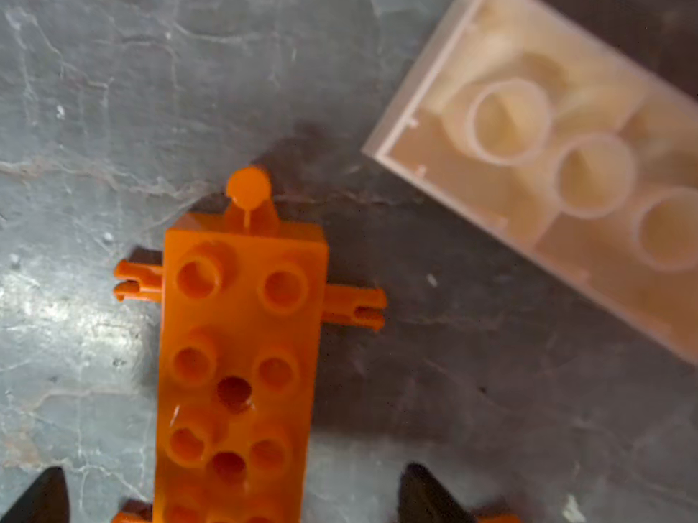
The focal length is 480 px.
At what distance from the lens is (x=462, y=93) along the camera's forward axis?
8.8cm

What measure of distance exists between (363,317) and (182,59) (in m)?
0.066

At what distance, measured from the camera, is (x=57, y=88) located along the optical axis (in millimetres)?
95

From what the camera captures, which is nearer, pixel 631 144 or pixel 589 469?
pixel 631 144

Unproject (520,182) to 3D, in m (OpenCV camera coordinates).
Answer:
(0.028, -0.013, 0.093)

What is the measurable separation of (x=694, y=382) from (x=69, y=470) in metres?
0.149

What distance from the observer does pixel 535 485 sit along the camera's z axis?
13.2 centimetres

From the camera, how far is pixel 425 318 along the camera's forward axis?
0.119 meters

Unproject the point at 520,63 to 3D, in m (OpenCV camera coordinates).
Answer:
(0.027, -0.031, 0.088)

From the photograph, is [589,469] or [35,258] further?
[589,469]

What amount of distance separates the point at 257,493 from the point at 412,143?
0.073m

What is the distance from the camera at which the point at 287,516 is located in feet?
0.345

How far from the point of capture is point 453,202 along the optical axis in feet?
0.299

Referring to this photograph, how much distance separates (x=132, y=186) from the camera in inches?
4.06

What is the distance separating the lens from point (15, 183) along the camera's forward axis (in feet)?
0.325

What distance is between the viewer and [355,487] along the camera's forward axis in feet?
0.419

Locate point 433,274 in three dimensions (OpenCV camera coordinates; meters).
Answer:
(0.017, 0.002, 0.117)

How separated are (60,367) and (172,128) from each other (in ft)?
0.210

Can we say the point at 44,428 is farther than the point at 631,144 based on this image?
Yes

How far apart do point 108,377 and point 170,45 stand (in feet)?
0.252

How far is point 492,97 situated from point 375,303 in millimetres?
43
